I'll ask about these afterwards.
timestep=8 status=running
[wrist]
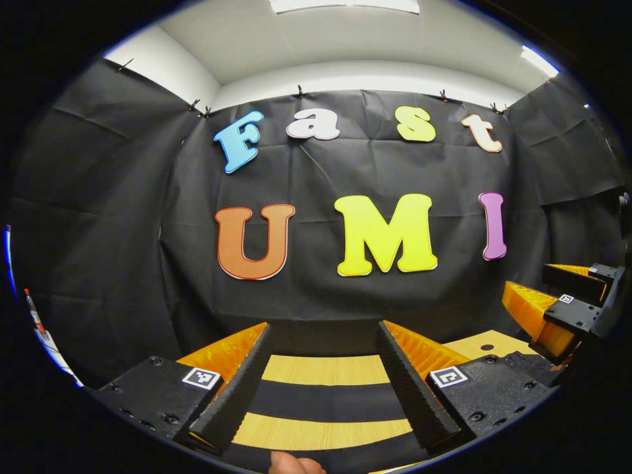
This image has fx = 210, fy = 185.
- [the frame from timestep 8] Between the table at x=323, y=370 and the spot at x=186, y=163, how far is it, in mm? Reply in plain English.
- The 3D distance between the spot at x=186, y=163 and the table at x=323, y=370 comes to 1094mm.
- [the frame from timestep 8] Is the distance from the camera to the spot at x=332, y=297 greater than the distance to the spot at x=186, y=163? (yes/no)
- no
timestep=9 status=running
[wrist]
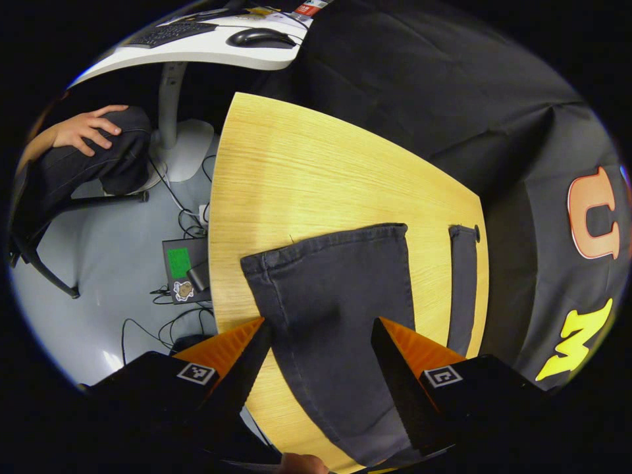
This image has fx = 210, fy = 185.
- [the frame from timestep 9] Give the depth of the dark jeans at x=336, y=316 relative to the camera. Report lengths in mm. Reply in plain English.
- The camera sees the dark jeans at x=336, y=316 at a depth of 178mm.
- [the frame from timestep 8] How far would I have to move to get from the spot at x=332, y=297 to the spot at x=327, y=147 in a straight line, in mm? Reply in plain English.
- Straight-line distance, the spot at x=332, y=297 to the spot at x=327, y=147: 604mm.
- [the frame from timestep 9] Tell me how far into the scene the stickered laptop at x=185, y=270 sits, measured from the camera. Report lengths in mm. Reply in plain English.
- The picture puts the stickered laptop at x=185, y=270 at a depth of 457mm.
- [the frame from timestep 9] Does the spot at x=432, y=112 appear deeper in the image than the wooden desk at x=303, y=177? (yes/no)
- yes
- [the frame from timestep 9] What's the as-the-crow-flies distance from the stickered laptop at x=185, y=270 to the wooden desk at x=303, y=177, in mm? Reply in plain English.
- The wooden desk at x=303, y=177 lies at a distance from the stickered laptop at x=185, y=270 of about 446mm.
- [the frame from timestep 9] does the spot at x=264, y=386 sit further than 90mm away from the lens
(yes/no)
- yes
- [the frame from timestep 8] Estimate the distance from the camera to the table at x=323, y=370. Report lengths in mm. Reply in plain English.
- The z-distance from the camera to the table at x=323, y=370 is 552mm.
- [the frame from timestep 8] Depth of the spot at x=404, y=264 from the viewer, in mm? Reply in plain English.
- In camera coordinates, the spot at x=404, y=264 has a depth of 658mm.
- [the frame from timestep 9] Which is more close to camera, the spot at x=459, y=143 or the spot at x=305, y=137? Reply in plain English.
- Checking the spot at x=459, y=143 against the spot at x=305, y=137, the one with less depth is the spot at x=305, y=137.
